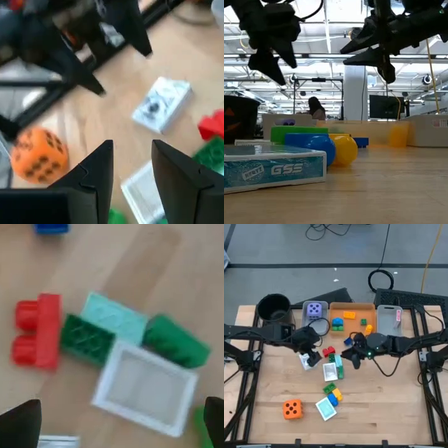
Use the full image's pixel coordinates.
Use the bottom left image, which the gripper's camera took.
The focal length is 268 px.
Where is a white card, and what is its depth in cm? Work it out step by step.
Pixel: (145, 388)
Opposite edges: (102, 370), (190, 406)
Apparent span = sqrt((190 - 102)^2 + (406 - 370)^2) = 95 px
True span ≈ 9.3 cm
Depth = focal length * true span / apparent span = 268 * 9.3 / 95 = 26.2 cm
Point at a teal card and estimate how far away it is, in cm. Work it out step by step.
Pixel: (113, 316)
Opposite edges: (84, 304), (143, 331)
Apparent span = sqrt((143 - 84)^2 + (331 - 304)^2) = 65 px
True span ≈ 6.4 cm
Depth = focal length * true span / apparent span = 268 * 6.4 / 65 = 26.4 cm
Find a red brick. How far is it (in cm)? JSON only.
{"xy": [37, 331], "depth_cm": 21.8}
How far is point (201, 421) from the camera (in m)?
0.27
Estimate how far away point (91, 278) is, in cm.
27.2
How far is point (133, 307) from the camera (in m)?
0.28
